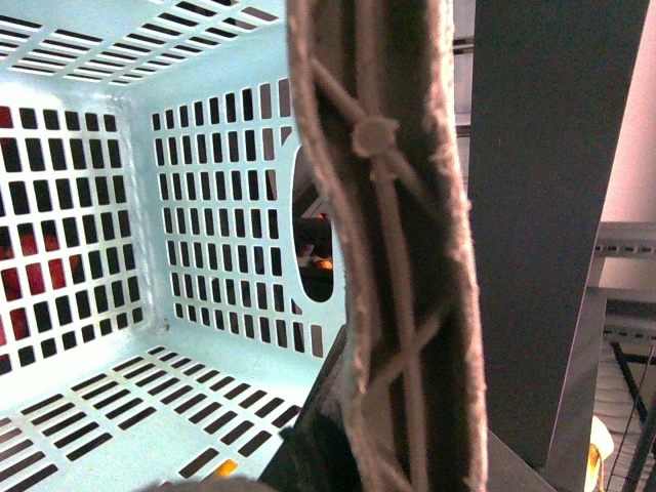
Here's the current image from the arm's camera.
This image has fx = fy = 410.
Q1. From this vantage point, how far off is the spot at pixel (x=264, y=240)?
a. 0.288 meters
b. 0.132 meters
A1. a

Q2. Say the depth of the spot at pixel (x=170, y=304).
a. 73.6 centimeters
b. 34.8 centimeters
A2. b

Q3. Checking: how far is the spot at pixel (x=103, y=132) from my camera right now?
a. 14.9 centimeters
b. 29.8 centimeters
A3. b

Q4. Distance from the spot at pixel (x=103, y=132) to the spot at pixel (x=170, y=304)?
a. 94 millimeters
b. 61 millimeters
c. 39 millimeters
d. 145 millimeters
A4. d

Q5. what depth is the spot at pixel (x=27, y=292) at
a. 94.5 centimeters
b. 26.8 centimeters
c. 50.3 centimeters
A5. b

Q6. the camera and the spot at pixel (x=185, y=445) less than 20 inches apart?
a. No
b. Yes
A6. b

